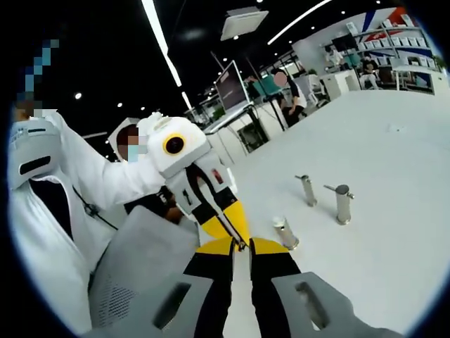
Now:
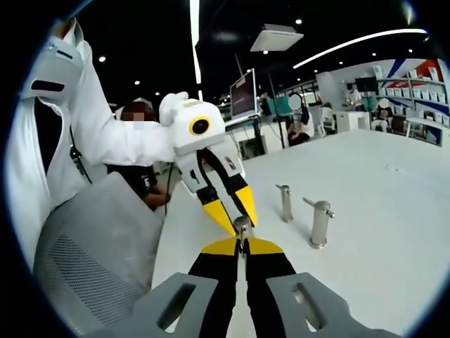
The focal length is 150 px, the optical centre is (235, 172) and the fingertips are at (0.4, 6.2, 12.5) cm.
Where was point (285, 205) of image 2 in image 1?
[307, 193]
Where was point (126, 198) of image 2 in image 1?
[152, 224]
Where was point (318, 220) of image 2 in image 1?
[341, 203]
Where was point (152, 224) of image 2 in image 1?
[184, 239]
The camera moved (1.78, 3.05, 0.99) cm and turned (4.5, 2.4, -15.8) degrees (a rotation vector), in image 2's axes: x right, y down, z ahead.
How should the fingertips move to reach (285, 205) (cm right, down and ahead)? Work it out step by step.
Same point in image 1: (307, 193)
Lens distortion: too large to triangulate
Depth ≈ 21.7 cm
Right of the camera ≈ 7.7 cm
Down from the camera ≈ 5.2 cm
From the fingertips = (right, down, depth) − fingertips = (7.7, 5.2, 21.7) − (0.4, 6.2, 12.5) = (7.3, -1.0, 9.2) cm
Would the fingertips close on that exact spot? no
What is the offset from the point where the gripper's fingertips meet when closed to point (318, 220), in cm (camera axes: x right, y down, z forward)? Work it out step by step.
Same point in image 1: (341, 203)
Lens distortion: too large to triangulate
Depth ≈ 14.6 cm
Right of the camera ≈ 9.5 cm
Down from the camera ≈ 5.5 cm
From the fingertips = (right, down, depth) − fingertips = (9.5, 5.5, 14.6) − (0.4, 6.2, 12.5) = (9.1, -0.7, 2.1) cm
Would the fingertips close on that exact spot? no
